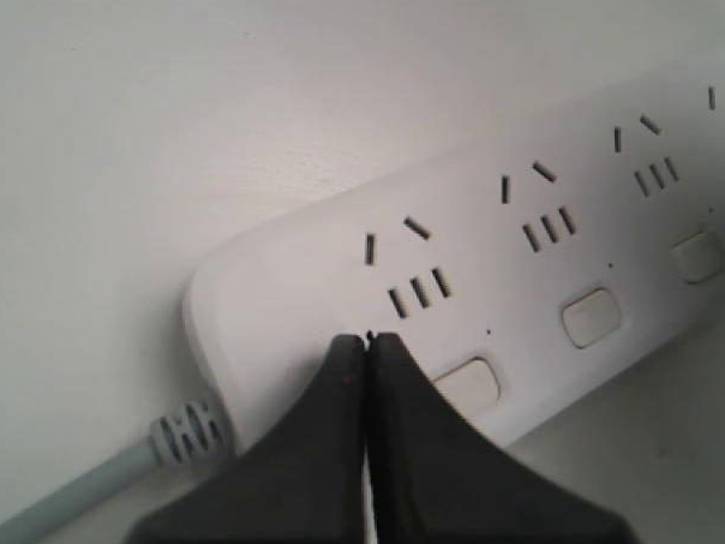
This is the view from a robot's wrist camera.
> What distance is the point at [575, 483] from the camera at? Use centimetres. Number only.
18.0
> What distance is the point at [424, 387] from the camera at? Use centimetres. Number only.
9.4
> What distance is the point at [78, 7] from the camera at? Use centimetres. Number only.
15.7
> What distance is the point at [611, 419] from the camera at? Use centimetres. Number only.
18.8
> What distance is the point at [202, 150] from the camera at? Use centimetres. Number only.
16.0
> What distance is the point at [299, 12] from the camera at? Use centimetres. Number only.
17.9
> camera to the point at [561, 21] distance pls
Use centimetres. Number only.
21.4
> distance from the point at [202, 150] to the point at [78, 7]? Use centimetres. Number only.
5.0
